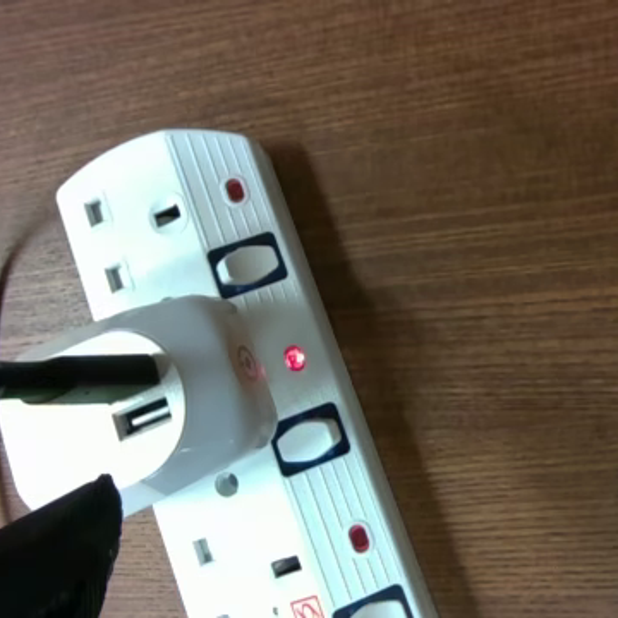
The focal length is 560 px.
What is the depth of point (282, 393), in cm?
16.2
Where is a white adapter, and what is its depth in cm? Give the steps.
Pixel: (158, 438)
Opposite edges: (8, 457), (256, 364)
Size in pixels = √((256 - 8)² + (457 - 364)²) = 265 px
True size ≈ 6.4 cm
Depth = focal length × true size / size in pixels = 560 × 6.4 / 265 = 13.5 cm
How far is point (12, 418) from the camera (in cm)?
13.7
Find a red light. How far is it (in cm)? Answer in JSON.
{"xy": [296, 354], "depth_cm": 16.5}
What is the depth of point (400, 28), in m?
0.181
